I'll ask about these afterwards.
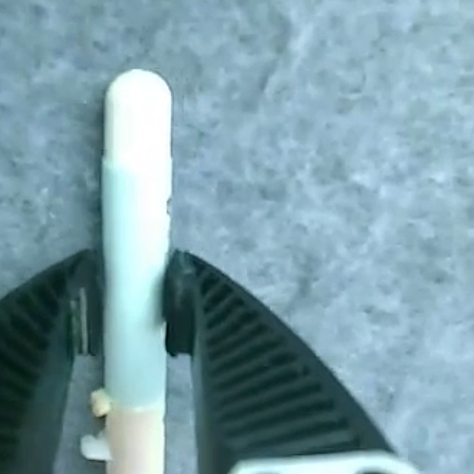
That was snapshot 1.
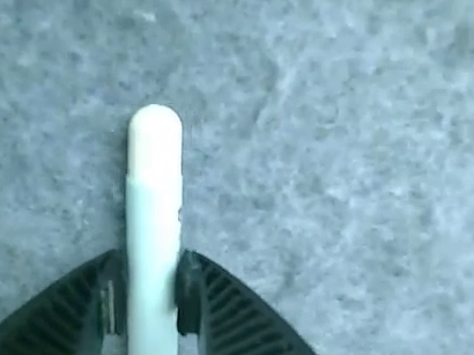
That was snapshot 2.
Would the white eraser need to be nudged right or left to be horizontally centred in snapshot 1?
Right.

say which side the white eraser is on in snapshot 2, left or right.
Left.

